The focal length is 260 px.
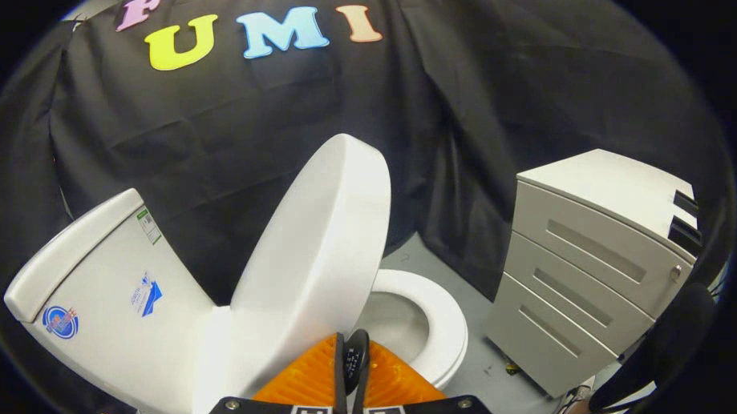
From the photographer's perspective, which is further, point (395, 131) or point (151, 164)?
point (395, 131)

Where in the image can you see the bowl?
(398, 322)

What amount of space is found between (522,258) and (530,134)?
2.001 feet

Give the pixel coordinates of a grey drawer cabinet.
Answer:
(587, 266)

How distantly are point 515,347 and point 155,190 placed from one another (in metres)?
1.322

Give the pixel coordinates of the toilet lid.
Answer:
(314,250)

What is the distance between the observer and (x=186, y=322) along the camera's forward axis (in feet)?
1.040

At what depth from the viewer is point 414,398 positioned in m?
0.071

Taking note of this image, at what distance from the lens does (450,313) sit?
15.82 inches

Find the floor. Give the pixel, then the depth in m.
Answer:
(467, 290), 0.898 m

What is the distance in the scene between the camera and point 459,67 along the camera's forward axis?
0.915 metres

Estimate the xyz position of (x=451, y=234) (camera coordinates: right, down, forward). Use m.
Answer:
(0.389, 0.141, 1.188)

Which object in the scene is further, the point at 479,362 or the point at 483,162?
the point at 483,162

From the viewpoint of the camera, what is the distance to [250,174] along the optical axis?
902 mm

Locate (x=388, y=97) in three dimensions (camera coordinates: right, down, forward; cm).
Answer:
(9.3, -55.7, 106.6)

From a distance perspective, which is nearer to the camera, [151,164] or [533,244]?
[533,244]

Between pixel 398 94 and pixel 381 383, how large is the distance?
121.4 centimetres

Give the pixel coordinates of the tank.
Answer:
(98, 282)

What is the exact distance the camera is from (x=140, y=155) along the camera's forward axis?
0.690 m

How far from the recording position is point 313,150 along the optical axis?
984 mm

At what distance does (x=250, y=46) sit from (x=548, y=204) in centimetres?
113.7

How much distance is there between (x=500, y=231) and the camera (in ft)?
3.424

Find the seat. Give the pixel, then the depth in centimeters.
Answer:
(447,322), 38.6 centimeters
